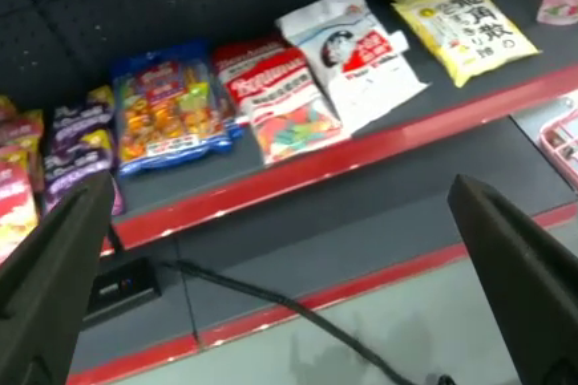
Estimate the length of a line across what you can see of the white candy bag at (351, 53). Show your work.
True span ≈ 12.9 cm
Edge pixels: (316, 77), (386, 31)
Span in pixels = √((386 - 316)² + (77 - 31)²) = 84 px
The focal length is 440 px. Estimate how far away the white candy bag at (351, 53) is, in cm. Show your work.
Distance from the camera = focal length · true span / span in pixels = 440 · 12.9 / 84 = 67.6 cm
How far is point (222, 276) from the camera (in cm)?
96.8
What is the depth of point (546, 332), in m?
0.087
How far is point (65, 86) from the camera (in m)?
0.755
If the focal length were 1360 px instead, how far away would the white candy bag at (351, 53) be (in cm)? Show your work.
Distance from the camera = focal length · true span / span in pixels = 1360 · 12.9 / 84 = 208.9 cm
